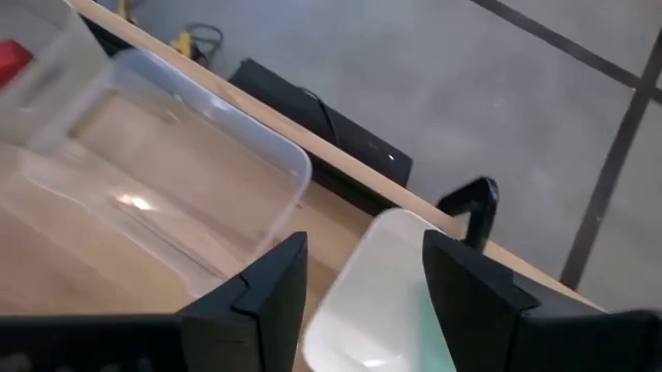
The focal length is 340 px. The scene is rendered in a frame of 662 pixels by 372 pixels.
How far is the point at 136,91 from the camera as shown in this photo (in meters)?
0.36

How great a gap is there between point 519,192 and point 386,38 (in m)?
0.83

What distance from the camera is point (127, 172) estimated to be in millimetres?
344

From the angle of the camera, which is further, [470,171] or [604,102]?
[604,102]

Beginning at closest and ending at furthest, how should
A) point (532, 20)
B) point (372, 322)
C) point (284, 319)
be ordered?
point (284, 319) → point (372, 322) → point (532, 20)

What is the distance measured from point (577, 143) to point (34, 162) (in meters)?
1.65

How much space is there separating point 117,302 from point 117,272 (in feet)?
0.09

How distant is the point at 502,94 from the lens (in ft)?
4.56

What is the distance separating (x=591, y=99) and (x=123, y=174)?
173.4 centimetres

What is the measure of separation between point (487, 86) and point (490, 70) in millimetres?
81

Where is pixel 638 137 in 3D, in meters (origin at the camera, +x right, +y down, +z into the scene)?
(1.261, -0.203, 1.390)

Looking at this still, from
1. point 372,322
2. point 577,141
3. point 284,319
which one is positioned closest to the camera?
point 284,319

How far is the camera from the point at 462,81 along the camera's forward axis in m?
1.39

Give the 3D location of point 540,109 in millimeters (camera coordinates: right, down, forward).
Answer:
(847, -323, 1388)

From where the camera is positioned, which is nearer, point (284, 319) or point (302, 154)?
point (284, 319)

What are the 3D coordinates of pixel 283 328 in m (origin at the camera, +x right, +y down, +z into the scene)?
(-0.012, 0.033, 0.077)

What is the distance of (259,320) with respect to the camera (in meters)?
0.06

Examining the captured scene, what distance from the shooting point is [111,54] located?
36.3 cm

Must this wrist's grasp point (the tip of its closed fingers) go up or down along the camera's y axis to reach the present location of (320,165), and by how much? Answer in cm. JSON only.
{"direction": "up", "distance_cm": 4.0}

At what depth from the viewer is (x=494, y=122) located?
4.428 ft

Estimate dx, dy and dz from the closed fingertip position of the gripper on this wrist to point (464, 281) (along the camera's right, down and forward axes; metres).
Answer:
(0.019, 0.003, -0.032)

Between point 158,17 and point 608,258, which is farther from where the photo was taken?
point 158,17

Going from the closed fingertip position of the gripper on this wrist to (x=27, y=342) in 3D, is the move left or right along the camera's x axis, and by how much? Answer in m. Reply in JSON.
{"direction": "left", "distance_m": 0.044}

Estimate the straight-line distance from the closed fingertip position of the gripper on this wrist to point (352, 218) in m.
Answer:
0.24

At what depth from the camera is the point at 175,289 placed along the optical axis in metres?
0.32

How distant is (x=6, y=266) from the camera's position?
31.1 cm

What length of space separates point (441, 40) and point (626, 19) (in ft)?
3.06
